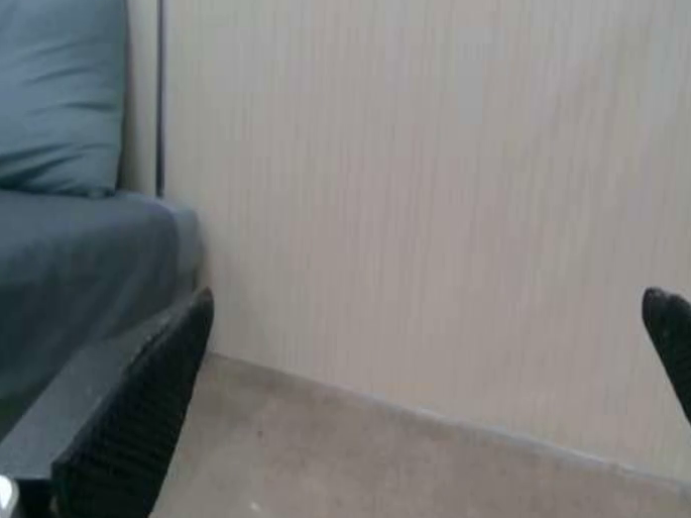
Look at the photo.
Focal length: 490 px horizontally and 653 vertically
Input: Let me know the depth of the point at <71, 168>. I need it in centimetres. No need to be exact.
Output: 110 cm
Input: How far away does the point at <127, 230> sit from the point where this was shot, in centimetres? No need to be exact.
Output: 100 cm
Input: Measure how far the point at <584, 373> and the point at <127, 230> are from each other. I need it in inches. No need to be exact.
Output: 37 in
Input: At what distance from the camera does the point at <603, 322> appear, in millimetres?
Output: 962 mm
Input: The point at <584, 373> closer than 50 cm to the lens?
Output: no
